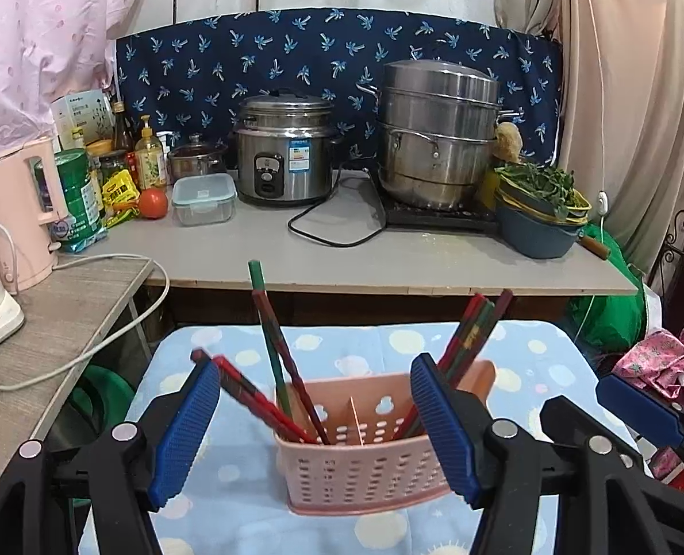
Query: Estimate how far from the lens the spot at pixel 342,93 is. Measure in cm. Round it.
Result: 95 cm
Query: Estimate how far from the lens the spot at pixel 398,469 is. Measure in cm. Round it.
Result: 25 cm
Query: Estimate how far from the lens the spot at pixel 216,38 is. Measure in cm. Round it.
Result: 82 cm
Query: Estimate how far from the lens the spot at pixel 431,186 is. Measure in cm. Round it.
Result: 73 cm
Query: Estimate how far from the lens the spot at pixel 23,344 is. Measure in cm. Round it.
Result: 34 cm
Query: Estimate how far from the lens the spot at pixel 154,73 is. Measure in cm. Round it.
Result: 86 cm
